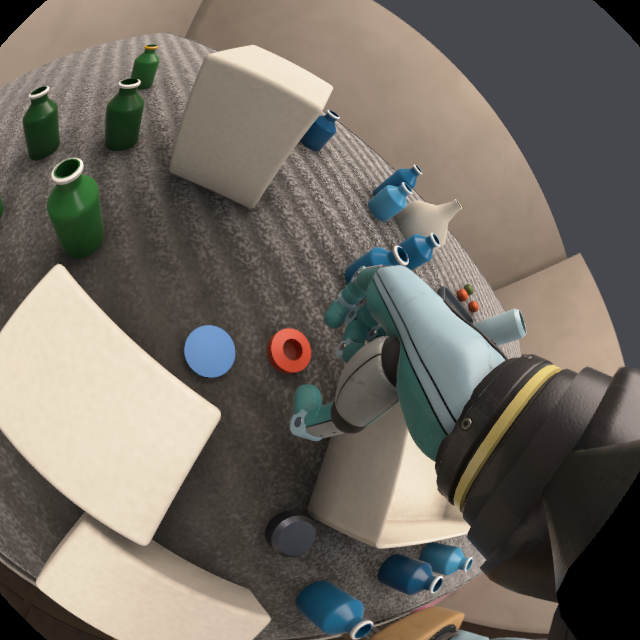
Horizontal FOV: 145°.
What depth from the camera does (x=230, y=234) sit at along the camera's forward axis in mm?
233

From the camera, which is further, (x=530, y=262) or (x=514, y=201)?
(x=530, y=262)

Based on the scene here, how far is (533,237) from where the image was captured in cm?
164.1

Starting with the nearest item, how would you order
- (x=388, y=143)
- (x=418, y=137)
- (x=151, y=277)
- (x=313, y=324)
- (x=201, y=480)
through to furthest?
(x=201, y=480) < (x=151, y=277) < (x=313, y=324) < (x=418, y=137) < (x=388, y=143)

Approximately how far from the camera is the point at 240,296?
8.68 inches

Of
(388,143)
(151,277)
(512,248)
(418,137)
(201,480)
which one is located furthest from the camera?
(512,248)

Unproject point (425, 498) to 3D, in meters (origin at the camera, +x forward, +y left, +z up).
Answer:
(0.267, -0.145, -0.245)

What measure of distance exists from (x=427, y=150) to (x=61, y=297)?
2104 millimetres

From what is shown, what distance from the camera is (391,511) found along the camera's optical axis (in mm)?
230

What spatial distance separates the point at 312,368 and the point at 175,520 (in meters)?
0.185

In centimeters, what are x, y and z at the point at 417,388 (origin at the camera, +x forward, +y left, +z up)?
(7.6, -3.2, -2.2)

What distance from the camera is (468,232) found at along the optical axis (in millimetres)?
1918

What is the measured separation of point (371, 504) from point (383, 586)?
0.223m

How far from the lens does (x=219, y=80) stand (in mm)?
123

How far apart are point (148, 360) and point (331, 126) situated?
1.364ft

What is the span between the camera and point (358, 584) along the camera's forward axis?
176 mm

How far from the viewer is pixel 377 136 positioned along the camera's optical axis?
1.525 metres

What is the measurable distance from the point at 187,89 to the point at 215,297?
1.283 ft

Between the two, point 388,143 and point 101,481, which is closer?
point 101,481

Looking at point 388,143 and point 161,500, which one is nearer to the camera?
point 161,500

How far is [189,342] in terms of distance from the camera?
178mm

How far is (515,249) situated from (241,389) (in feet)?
8.553

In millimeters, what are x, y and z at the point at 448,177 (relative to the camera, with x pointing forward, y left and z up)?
(1597, -1009, 1119)
